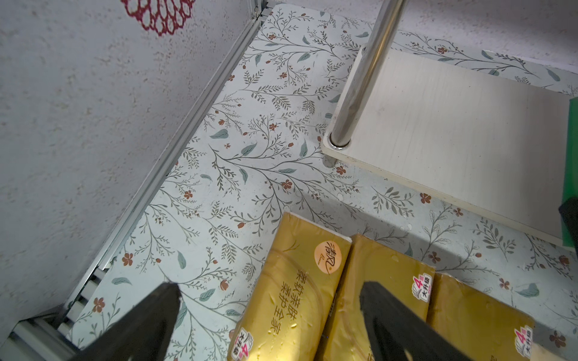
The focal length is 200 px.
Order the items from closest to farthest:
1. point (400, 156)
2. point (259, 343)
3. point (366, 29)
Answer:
point (259, 343) < point (400, 156) < point (366, 29)

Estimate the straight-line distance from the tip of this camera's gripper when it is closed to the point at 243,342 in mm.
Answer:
141

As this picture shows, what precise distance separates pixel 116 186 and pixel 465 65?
66.0cm

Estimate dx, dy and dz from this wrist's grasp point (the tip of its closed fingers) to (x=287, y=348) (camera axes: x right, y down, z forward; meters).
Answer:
(0.012, 0.098, 0.094)

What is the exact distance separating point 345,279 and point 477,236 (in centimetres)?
22.0

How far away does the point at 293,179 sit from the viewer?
1.075 ft

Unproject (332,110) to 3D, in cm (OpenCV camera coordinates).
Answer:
(10.4, -11.6, 36.6)

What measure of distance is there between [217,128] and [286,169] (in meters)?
0.15

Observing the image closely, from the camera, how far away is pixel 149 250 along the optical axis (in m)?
0.30

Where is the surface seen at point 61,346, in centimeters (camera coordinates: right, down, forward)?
(-28.7, 21.3, 27.2)

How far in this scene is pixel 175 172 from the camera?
0.34 metres

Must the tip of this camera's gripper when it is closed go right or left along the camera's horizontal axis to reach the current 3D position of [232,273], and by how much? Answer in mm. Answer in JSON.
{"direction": "left", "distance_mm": 60}

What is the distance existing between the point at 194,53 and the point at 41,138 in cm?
27.6

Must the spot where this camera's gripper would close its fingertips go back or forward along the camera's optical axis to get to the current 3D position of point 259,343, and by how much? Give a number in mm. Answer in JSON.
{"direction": "forward", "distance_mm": 96}

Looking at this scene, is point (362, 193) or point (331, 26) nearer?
point (362, 193)

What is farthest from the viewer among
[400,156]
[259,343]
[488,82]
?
[488,82]

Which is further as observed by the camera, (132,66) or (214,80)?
(214,80)

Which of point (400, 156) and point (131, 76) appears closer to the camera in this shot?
point (400, 156)

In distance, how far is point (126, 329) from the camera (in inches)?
2.49

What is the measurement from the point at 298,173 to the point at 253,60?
0.25 m

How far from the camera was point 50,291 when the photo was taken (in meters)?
0.29

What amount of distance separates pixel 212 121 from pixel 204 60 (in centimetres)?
15.0

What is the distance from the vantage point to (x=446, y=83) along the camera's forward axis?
289mm

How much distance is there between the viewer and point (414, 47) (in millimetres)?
406

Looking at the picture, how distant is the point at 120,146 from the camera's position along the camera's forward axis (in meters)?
0.32

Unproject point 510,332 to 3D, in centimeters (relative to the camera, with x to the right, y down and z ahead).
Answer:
(21.6, 13.1, 18.5)

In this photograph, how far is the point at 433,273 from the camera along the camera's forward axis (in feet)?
0.69
